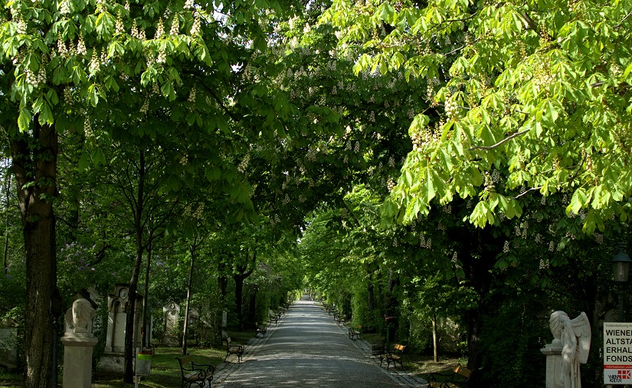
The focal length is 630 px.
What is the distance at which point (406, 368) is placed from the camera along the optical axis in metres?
21.3

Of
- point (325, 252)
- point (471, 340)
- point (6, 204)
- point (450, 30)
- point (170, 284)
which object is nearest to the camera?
point (450, 30)

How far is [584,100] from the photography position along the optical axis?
653cm

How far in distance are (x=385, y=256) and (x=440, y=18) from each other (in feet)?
21.5

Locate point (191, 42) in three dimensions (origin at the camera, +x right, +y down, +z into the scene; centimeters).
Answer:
(-144, -176, 734)

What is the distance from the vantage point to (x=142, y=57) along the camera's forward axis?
7718 millimetres

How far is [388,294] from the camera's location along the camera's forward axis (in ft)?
98.0

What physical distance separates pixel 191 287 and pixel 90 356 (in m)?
12.6

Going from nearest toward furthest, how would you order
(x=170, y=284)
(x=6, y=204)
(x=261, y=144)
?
(x=261, y=144) → (x=6, y=204) → (x=170, y=284)

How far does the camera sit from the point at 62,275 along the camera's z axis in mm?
15957

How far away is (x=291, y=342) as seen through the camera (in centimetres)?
3057

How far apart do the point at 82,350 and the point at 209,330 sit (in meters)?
15.1

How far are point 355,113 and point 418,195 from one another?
7011mm

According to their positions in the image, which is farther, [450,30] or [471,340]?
[471,340]

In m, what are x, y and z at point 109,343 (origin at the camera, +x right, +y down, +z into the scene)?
(-5.36, 3.88, 16.35)

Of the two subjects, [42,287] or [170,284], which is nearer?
[42,287]

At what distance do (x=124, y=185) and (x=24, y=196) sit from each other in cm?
472

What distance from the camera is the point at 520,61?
23.8ft

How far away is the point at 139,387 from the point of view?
1372cm

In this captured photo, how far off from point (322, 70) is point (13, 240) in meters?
11.4

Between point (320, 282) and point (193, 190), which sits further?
point (320, 282)

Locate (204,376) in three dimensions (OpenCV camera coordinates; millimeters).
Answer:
(-2711, 4408, 15332)

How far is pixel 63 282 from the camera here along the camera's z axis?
1581cm
